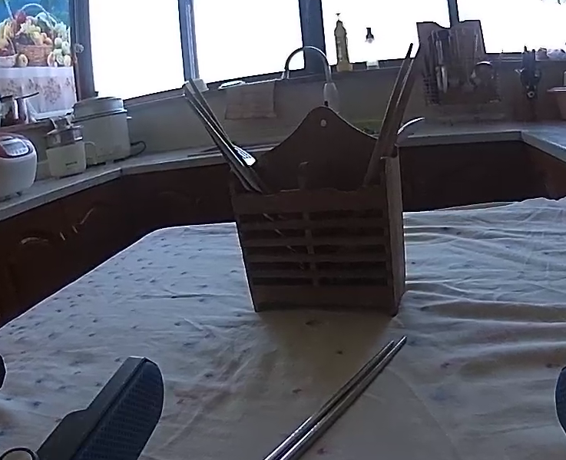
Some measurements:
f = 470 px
Question: Which lies at the greater depth: the spot at (x=117, y=34) or the spot at (x=100, y=240)?
Answer: the spot at (x=117, y=34)

Question: How far is the spot at (x=4, y=7) away from the spot at (x=203, y=190)?
Answer: about 4.7 feet

Question: the depth at the spot at (x=4, y=7)?
Answer: about 5.9 feet

Question: From where this photo was taken, how far away is the spot at (x=203, y=190)?
Answer: about 5.4 feet

